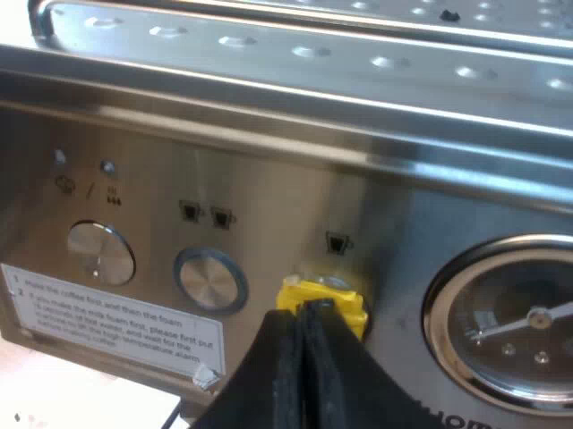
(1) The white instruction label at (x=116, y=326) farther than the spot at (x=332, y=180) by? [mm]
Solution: 54 millimeters
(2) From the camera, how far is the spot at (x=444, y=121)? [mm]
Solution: 100 millimeters
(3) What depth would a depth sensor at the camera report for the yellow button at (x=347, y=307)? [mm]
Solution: 120 millimeters
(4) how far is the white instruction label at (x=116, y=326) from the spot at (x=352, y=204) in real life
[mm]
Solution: 91 millimeters
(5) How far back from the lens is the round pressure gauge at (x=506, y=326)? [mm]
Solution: 115 millimeters
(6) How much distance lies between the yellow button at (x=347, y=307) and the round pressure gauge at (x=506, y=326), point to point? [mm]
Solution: 33 millimeters
